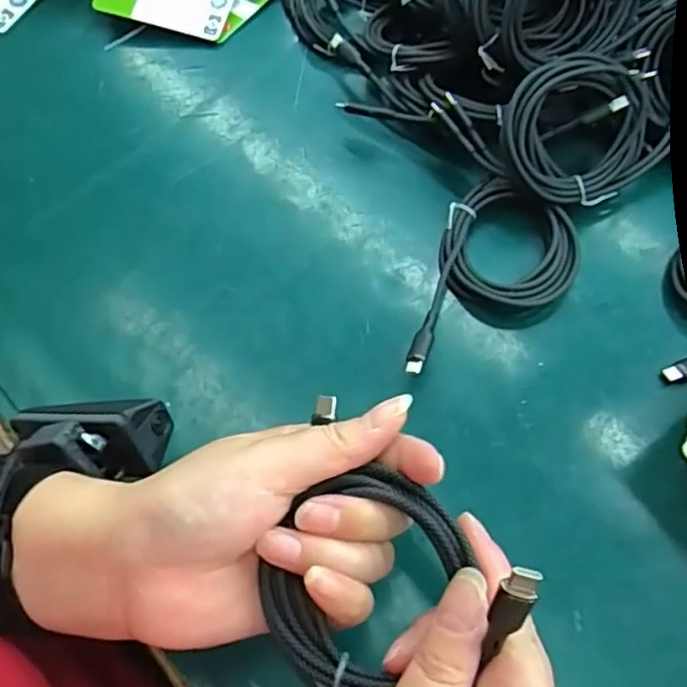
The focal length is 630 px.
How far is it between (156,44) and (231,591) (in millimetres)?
411

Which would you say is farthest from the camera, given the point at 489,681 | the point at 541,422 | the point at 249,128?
the point at 249,128

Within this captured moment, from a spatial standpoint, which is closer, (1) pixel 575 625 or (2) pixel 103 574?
(2) pixel 103 574

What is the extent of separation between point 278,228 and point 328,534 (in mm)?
215

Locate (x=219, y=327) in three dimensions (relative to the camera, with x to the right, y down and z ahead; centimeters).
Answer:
(-7.2, -0.9, 36.7)

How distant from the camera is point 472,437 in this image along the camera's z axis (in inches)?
13.02

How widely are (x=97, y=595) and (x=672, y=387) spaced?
291mm

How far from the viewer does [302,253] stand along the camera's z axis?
1.241 ft

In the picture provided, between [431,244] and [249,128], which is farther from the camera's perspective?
[249,128]

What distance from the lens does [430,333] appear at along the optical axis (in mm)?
336

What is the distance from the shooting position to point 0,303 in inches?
14.80

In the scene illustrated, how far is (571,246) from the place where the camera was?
36.8cm

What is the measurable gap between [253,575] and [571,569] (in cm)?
15.7

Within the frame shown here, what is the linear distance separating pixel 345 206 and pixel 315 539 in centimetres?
22.9

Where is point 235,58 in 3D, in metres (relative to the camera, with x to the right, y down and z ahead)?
(-0.079, -0.209, 0.461)

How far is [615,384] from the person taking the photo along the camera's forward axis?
13.34 inches

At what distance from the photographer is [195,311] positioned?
14.58 inches

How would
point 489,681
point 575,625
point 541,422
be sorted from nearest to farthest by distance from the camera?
point 489,681 < point 575,625 < point 541,422

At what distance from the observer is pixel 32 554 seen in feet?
0.761

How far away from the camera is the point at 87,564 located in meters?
0.222

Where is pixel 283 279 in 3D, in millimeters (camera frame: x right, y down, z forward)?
(-36, -38, 375)

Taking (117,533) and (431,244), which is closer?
(117,533)

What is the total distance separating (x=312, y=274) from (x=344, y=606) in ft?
0.683
